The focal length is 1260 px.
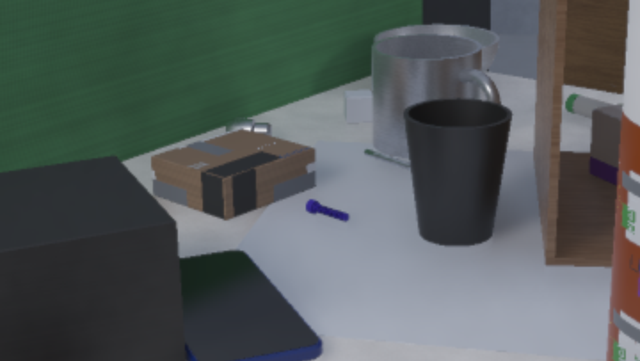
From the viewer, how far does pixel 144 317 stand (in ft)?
2.027

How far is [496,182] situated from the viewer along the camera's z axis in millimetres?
775

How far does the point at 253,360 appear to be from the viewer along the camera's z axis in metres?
0.630

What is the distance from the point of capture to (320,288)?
0.727 m

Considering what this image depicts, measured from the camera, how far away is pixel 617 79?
4.558 feet
